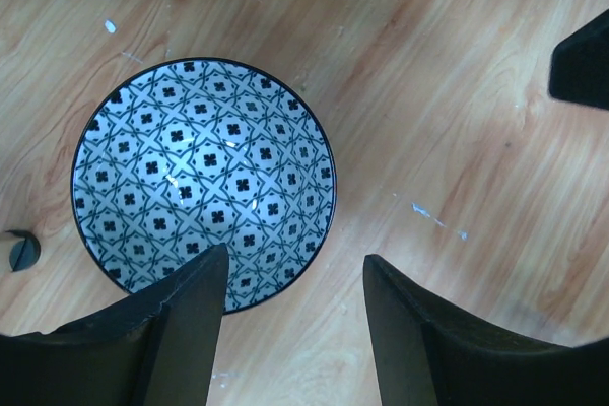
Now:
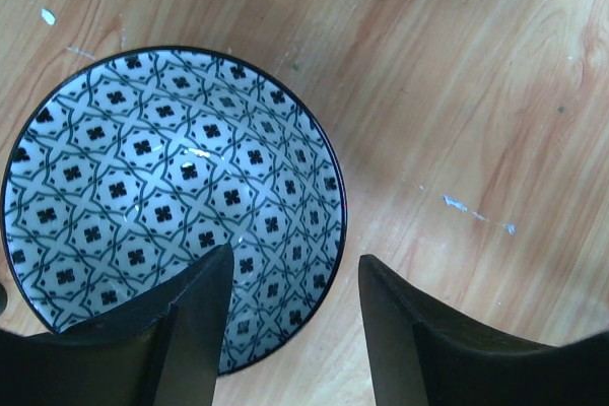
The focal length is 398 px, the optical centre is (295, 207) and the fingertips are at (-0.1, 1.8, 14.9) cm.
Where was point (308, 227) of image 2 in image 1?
[303, 209]
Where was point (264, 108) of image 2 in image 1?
[280, 113]
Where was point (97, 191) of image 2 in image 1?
[137, 165]
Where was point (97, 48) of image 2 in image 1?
[146, 55]
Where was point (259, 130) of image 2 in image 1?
[272, 131]
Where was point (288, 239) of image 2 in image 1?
[285, 220]
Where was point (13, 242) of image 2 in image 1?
[78, 191]
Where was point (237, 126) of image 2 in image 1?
[254, 127]
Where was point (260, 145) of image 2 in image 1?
[271, 144]
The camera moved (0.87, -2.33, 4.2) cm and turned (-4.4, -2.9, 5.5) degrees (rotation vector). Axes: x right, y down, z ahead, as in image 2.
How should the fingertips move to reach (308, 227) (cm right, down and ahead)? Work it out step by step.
Same point in image 1: (303, 209)
Lens distortion: small
Without the rotation = (303, 209) rotated by (4.4, 2.9, -5.5) degrees = (322, 177)
Disparity in y = 177 - 227 = -50 px
Pixels from centre = 177 - 207 = -30 px
Depth = (focal length * move down - pixels from centre * move ahead) / disparity = (398 * (-2.33) - (-30) * 4.2) / (-50) = (-927.34 - (-126)) / (-50) = -801.34 / (-50) = 16.0 cm
Right of the camera = (x - centre x) * depth / focal length = (308 - 295) * 16.0 / 398 = 0.5 cm
Down from the camera = (y - centre y) * depth / focal length = (227 - 207) * 16.0 / 398 = 0.8 cm
From the fingertips = (right, down, depth) - fingertips = (0.5, 0.8, 16.0) - (-0.1, 1.8, 14.9) = (0.6, -1.0, 1.1) cm
Would the fingertips close on that exact spot? maybe
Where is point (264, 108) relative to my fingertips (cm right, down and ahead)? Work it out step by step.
Same point in image 1: (280, 113)
Lens distortion: small
Without the rotation = (280, 113) rotated by (4.4, 2.9, -5.5) degrees = (289, 81)
Disparity in y = 81 - 108 = -27 px
Pixels from centre = 81 - 207 = -126 px
Depth = (focal length * move down - pixels from centre * move ahead) / disparity = (398 * (-2.33) - (-126) * 4.2) / (-27) = (-927.34 - (-529.2)) / (-27) = -398.14 / (-27) = 14.7 cm
Right of the camera = (x - centre x) * depth / focal length = (264 - 295) * 14.7 / 398 = -1.1 cm
Down from the camera = (y - centre y) * depth / focal length = (108 - 207) * 14.7 / 398 = -3.7 cm
From the fingertips = (right, down, depth) - fingertips = (-1.1, -3.7, 14.7) - (-0.1, 1.8, 14.9) = (-1.0, -5.5, -0.2) cm
Would the fingertips close on that exact spot? no
